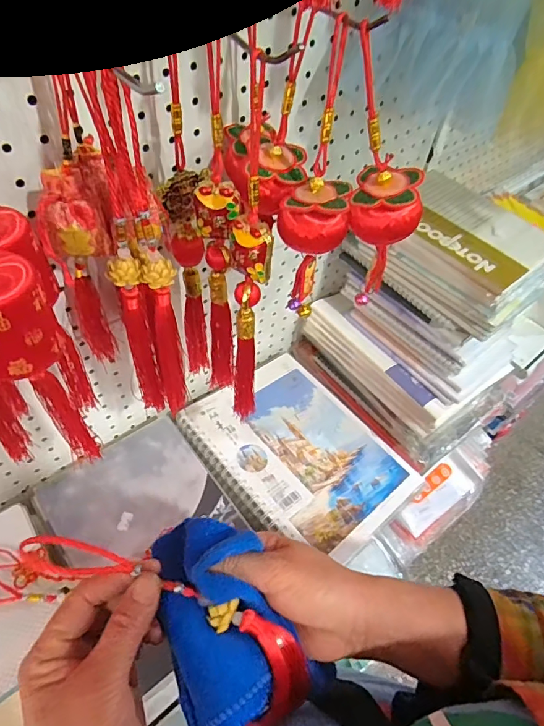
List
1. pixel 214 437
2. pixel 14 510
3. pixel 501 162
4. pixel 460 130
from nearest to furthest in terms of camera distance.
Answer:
pixel 14 510
pixel 214 437
pixel 460 130
pixel 501 162

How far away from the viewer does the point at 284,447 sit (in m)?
0.617

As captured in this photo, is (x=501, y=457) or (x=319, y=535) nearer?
(x=319, y=535)

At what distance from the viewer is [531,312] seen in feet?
2.514

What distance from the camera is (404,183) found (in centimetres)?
32.7

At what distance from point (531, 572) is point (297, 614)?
4.368 feet

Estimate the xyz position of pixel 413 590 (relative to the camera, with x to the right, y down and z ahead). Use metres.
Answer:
(0.097, 0.155, 0.308)

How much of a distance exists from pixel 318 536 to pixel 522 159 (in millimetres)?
883

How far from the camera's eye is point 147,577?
27.1 centimetres

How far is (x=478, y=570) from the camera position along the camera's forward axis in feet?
4.330

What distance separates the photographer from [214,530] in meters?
0.308

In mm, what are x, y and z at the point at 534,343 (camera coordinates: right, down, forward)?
(434, -32, 747)

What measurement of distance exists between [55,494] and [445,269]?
20.74 inches

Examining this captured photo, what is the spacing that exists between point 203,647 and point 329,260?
51.9 centimetres

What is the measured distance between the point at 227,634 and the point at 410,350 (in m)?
0.445

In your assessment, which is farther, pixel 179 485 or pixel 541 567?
pixel 541 567

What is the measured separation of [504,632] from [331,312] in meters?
0.465

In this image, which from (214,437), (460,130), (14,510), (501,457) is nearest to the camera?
(14,510)

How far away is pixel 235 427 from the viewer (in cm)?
62.2

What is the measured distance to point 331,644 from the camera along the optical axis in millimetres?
298

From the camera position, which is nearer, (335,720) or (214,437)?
(335,720)

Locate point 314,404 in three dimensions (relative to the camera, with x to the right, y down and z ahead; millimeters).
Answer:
(64, 61, 669)

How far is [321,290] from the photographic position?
71.2 centimetres
